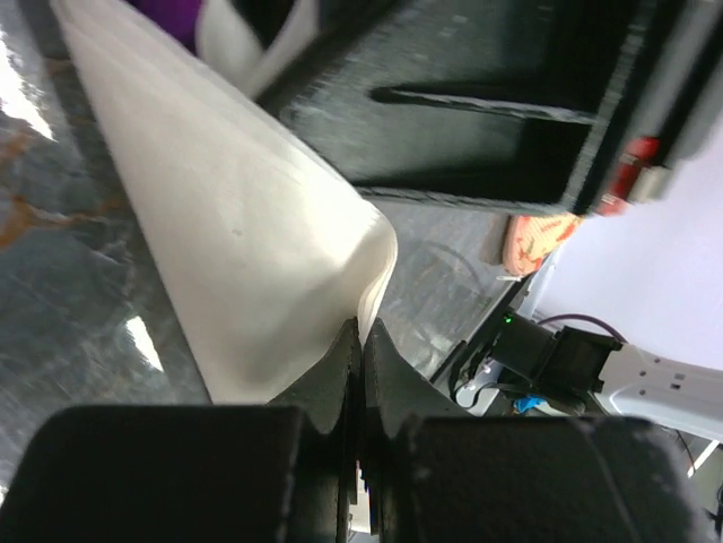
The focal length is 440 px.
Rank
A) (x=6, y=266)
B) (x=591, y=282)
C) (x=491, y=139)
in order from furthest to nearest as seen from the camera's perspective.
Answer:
(x=591, y=282)
(x=491, y=139)
(x=6, y=266)

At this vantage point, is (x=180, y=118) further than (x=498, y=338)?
No

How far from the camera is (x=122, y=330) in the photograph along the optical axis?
0.345 feet

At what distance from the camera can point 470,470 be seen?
3.2 cm

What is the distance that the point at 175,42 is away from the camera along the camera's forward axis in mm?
76

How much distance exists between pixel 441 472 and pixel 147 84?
76 millimetres

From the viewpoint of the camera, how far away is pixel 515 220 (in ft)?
1.18

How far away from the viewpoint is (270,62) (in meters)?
0.10

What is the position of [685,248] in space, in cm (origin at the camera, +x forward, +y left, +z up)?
(63.5, -46.0, 3.6)

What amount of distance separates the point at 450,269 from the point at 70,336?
239 mm

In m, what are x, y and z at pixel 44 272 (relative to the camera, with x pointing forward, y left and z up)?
(0.084, 0.062, 0.000)

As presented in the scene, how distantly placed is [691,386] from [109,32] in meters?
0.46

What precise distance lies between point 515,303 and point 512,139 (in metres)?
0.49

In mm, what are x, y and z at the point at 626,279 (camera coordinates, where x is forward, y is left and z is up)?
(718, -423, -11)

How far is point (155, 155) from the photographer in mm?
82

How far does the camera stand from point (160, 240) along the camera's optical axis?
97mm

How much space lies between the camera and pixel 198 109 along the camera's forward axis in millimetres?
80

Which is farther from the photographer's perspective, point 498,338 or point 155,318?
point 498,338

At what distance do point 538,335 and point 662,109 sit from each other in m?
0.43

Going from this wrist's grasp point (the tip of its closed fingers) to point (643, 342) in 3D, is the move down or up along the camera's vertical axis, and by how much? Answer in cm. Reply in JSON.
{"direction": "down", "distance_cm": 9.8}

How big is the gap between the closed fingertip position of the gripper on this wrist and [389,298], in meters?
0.09

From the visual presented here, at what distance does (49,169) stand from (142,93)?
0.02 m

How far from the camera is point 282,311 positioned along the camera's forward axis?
11.6 cm

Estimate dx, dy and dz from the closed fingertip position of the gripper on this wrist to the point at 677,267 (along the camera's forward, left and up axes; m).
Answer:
(0.506, -0.465, 0.027)

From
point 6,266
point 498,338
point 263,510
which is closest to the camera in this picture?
point 263,510

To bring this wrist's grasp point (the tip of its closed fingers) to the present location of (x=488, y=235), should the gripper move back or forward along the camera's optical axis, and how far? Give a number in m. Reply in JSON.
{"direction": "forward", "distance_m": 0.193}

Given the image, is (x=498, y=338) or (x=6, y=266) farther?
(x=498, y=338)
